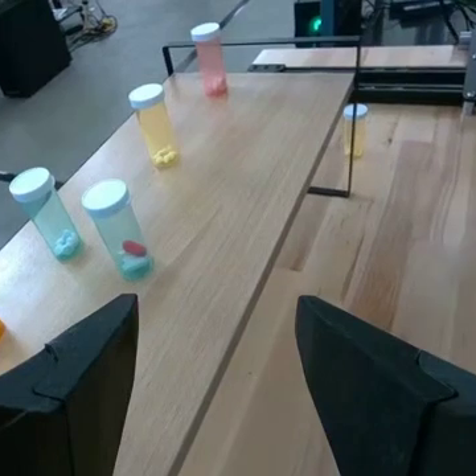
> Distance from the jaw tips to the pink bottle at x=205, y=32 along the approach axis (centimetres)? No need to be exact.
33 cm
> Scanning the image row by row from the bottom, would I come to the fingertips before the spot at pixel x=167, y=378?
no
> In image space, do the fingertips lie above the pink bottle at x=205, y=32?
no
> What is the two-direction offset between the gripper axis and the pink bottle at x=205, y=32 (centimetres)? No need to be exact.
1 cm to the right and 10 cm up
